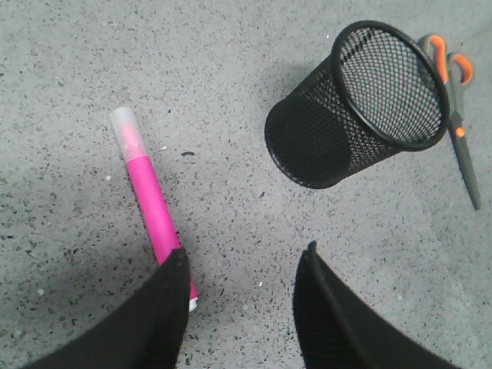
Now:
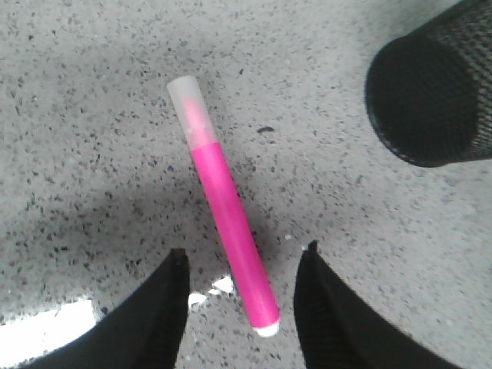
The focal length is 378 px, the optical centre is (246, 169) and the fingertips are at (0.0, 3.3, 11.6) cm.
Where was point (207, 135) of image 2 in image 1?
[139, 149]
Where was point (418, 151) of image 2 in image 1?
[306, 175]
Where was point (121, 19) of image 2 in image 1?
[75, 68]
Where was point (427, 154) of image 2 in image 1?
[312, 178]
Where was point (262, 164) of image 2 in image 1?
[185, 179]
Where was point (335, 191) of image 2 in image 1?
[243, 203]
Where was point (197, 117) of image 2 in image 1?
[132, 136]
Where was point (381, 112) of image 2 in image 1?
[276, 147]
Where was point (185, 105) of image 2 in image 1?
[123, 128]
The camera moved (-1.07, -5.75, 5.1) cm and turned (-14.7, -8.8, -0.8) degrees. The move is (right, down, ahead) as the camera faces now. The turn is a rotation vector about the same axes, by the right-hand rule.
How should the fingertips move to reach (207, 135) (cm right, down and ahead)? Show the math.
Same point in image 1: (139, 149)
Lens distortion: small
Without the rotation = (139, 149) rotated by (14.7, 8.8, 0.8) degrees = (197, 49)
Shift in y = 49 - 135 = -86 px
Pixels from centre = 49 - 169 = -120 px
Depth = (focal length * move down - pixels from centre * move ahead) / shift = (378 * (-5.75) - (-120) * 5.1) / (-86) = (-2173.5 - (-612)) / (-86) = -1561.5 / (-86) = 18.2 cm
Right of the camera = (x - centre x) * depth / focal length = (207 - 246) * 18.2 / 378 = -1.9 cm
Down from the camera = (y - centre y) * depth / focal length = (135 - 169) * 18.2 / 378 = -1.6 cm
From the fingertips = (right, down, depth) - fingertips = (-1.9, -1.6, 18.2) - (0.0, 3.3, 11.6) = (-1.9, -4.9, 6.6) cm
Between the fingers? no
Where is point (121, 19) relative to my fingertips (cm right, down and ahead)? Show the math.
Same point in image 1: (75, 68)
Lens distortion: small
Without the rotation = (75, 68) rotated by (14.7, 8.8, 0.8) degrees = (129, -39)
Shift in y = -39 - 19 = -58 px
Pixels from centre = -39 - 169 = -208 px
Depth = (focal length * move down - pixels from centre * move ahead) / shift = (378 * (-5.75) - (-208) * 5.1) / (-58) = (-2173.5 - (-1060.8)) / (-58) = -1112.7 / (-58) = 19.2 cm
Right of the camera = (x - centre x) * depth / focal length = (121 - 246) * 19.2 / 378 = -6.3 cm
Down from the camera = (y - centre y) * depth / focal length = (19 - 169) * 19.2 / 378 = -7.6 cm
From the fingertips = (right, down, depth) - fingertips = (-6.3, -7.6, 19.2) - (0.0, 3.3, 11.6) = (-6.3, -10.9, 7.6) cm
Between the fingers? no
